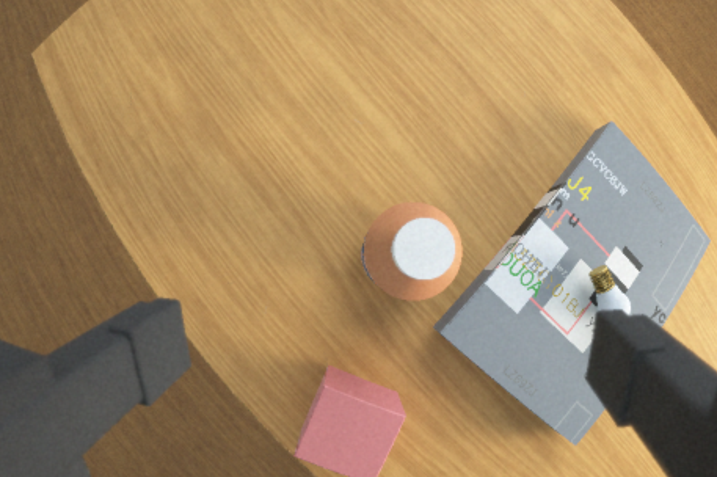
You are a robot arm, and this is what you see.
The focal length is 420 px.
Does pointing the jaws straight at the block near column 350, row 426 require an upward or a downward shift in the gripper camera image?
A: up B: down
B
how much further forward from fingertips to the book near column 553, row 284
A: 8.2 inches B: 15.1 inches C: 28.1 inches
A
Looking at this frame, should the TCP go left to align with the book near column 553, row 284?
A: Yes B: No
B
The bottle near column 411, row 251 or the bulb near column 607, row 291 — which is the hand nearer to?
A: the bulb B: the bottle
B
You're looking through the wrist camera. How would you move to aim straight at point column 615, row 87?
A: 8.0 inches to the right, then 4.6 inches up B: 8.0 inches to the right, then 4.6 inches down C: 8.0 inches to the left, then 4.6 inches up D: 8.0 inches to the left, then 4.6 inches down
A
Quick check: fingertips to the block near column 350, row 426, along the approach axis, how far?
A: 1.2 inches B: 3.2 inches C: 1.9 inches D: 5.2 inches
D
